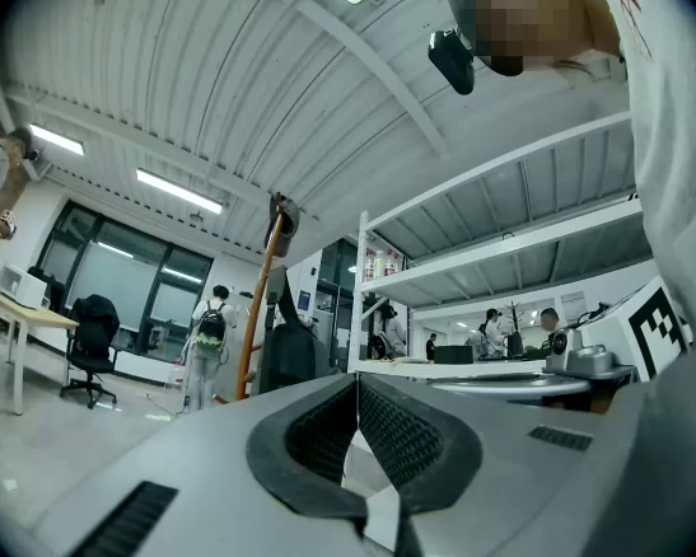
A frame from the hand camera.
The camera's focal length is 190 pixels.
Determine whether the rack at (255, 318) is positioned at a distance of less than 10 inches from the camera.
No
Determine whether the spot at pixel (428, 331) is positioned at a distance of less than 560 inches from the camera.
Yes
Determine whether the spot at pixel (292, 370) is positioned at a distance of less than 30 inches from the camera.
Yes
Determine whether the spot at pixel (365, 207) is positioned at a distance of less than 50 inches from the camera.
No
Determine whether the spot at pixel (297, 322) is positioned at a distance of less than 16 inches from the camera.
No
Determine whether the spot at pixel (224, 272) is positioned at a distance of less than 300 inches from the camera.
Yes
